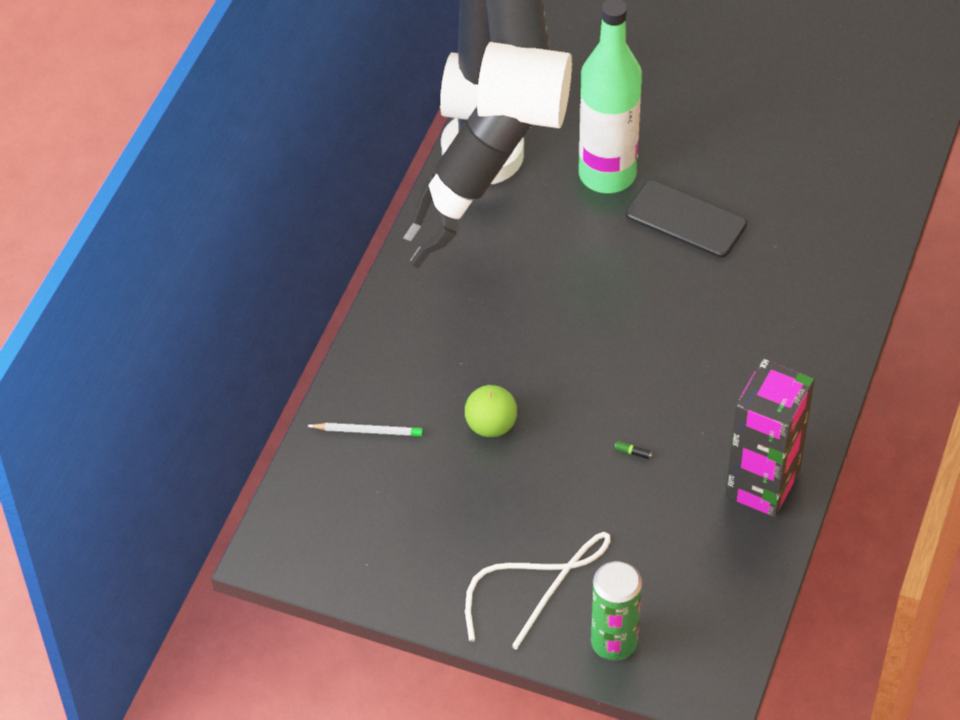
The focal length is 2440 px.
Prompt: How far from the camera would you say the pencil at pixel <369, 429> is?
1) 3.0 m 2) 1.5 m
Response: 1

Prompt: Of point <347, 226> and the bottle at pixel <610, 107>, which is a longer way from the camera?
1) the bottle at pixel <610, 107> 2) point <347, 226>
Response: 2

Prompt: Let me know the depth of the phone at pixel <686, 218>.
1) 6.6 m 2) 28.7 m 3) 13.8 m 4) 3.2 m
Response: 4

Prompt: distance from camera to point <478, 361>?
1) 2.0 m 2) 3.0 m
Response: 2

